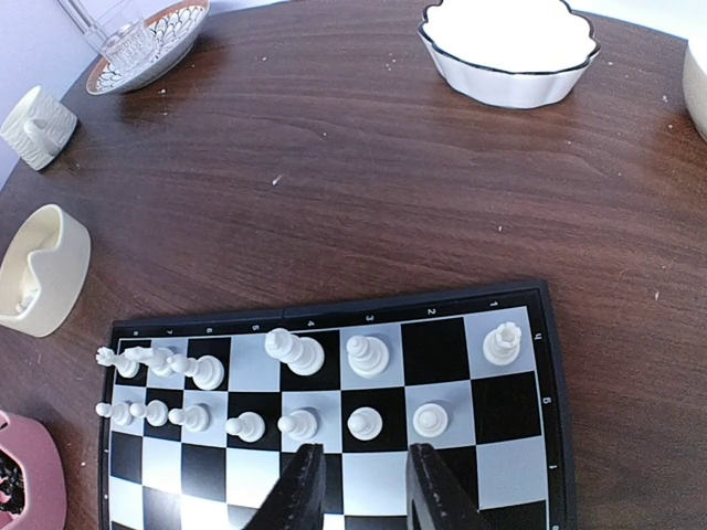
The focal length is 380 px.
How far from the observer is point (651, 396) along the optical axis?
150 millimetres

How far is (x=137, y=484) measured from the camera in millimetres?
174

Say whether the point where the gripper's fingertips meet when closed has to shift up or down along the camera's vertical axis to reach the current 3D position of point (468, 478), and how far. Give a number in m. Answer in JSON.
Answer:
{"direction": "down", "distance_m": 0.044}

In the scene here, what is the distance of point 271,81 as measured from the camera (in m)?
0.324

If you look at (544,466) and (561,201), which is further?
(561,201)

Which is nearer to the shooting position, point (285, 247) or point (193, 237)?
point (285, 247)

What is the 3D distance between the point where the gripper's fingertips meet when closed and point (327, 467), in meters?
0.084

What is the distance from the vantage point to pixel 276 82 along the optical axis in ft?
1.055

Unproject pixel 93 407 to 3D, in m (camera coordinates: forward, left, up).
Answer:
(0.221, 0.203, -0.111)

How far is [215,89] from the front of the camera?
344 mm

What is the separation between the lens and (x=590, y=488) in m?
0.140

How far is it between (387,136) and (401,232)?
8.2 cm

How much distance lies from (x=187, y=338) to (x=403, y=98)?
0.233 metres

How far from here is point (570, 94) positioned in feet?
0.802

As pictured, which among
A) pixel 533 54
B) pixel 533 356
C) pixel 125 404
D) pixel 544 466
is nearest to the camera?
pixel 544 466

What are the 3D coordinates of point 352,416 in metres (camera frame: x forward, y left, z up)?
(0.152, 0.003, -0.067)

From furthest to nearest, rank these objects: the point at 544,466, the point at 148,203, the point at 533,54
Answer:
the point at 148,203, the point at 533,54, the point at 544,466

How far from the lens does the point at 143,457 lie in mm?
181

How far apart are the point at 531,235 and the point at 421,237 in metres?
0.067

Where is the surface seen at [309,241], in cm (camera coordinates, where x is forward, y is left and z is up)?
(23.7, 3.1, 1.3)

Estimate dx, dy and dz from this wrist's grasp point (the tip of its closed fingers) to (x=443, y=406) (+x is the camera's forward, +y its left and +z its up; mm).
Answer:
(71, -38, -13)

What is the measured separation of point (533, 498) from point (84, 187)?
0.478 metres

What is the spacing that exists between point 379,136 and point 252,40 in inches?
9.74

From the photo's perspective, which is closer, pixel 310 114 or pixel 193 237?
pixel 193 237

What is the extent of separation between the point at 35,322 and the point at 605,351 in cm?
42.4

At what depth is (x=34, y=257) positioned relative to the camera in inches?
9.17

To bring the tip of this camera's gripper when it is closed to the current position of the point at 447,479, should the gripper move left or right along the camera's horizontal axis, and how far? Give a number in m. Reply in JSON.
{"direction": "right", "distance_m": 0.018}
